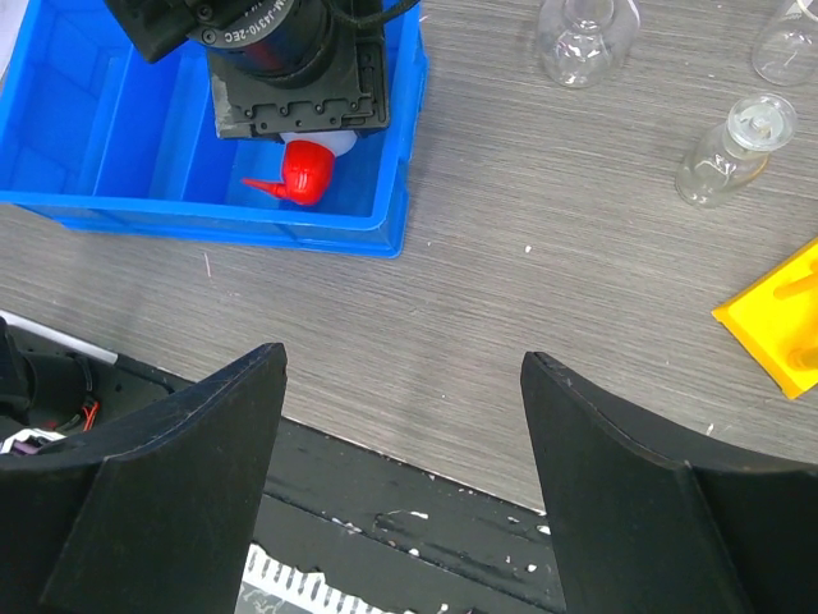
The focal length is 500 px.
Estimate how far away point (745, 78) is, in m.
0.397
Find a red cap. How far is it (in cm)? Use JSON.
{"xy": [308, 165], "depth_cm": 34.1}
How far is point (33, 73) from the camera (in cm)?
41.3
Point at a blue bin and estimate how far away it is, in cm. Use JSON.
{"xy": [134, 178], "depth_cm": 44.9}
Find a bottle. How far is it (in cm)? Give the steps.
Position in the image: (731, 154)
Endpoints: (686, 200), (785, 101)
Apparent size = √((785 − 686)² + (200 − 101)²) = 140 px
Real size ≈ 8.9 cm
Depth = focal length × real size / apparent size = 500 × 8.9 / 140 = 31.8 cm
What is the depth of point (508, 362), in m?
0.387
